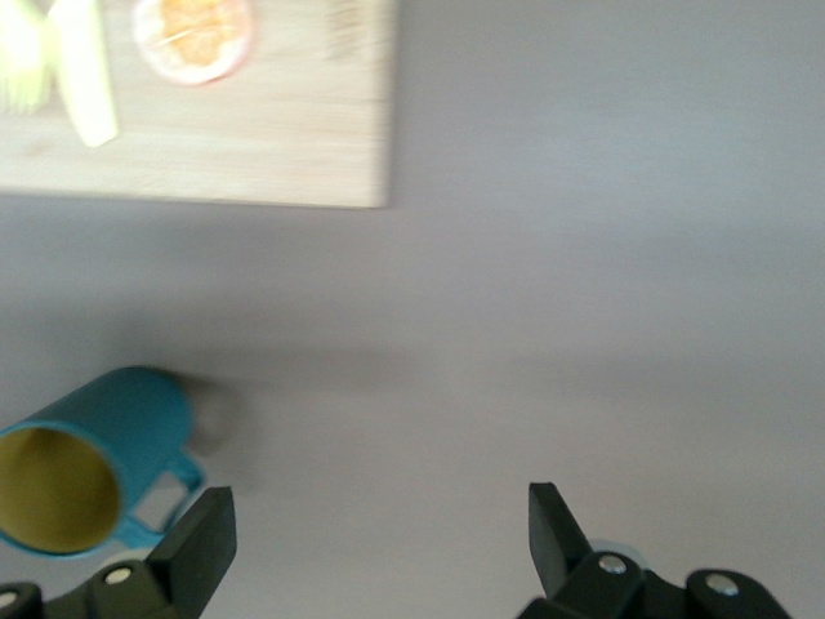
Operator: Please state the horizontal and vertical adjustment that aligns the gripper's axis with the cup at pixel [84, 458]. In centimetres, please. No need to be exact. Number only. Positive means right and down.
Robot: -21, 6
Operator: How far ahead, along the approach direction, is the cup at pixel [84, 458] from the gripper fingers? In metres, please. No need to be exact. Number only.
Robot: 0.16
